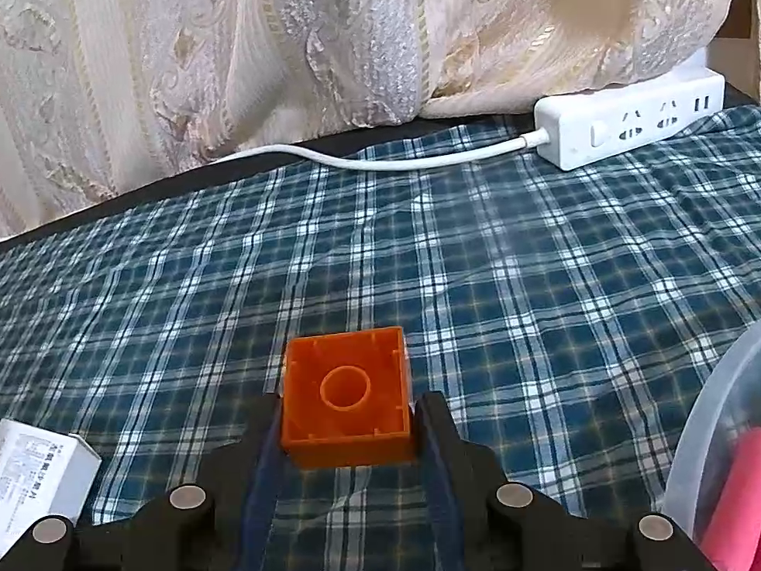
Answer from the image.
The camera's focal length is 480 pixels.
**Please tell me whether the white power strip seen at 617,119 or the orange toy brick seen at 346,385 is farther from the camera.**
white power strip

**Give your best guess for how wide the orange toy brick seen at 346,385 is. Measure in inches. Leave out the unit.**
1.2

